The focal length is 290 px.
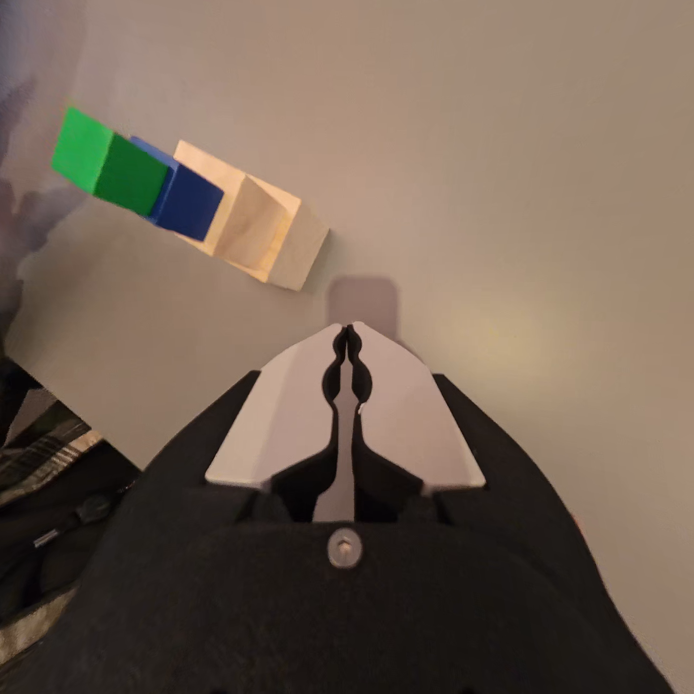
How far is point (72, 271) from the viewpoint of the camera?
0.891ft

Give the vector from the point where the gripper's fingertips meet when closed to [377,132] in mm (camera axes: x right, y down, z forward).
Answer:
(20, -134, 50)

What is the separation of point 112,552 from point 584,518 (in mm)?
238

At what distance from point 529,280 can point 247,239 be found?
16.5cm

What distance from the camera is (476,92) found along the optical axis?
0.177 metres

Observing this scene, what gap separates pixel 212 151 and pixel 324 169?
0.095 meters

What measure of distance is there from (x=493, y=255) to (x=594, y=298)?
0.202 ft

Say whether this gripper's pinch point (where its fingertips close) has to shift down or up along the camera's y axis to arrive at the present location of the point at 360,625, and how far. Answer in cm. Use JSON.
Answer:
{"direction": "down", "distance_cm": 4.8}

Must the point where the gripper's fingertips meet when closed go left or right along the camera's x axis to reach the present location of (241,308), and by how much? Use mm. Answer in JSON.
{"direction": "left", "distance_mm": 84}

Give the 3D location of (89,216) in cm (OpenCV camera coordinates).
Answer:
(-23.1, -11.7, 26.1)

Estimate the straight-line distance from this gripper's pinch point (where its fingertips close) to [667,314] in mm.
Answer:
179

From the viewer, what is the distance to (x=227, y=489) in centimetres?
6.2

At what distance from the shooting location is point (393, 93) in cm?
18.9

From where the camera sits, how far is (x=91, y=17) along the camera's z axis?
24.4cm

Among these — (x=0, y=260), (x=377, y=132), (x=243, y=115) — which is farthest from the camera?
(x=0, y=260)

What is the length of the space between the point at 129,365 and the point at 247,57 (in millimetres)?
264

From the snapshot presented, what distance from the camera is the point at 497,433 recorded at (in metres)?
0.075

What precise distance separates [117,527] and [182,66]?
1.037 ft

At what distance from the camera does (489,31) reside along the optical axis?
17.3 cm

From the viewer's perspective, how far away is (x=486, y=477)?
0.213 ft

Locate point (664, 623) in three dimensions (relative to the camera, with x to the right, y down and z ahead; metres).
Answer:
(0.188, 0.164, 0.172)

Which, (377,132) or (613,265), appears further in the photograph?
(377,132)

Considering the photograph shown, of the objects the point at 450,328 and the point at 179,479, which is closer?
the point at 179,479

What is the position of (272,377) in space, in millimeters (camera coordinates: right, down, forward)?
(-24, 10, 93)

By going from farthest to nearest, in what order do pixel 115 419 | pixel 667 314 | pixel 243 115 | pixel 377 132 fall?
pixel 115 419 → pixel 243 115 → pixel 377 132 → pixel 667 314

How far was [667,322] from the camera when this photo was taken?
0.531 feet

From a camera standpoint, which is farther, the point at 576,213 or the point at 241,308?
the point at 241,308
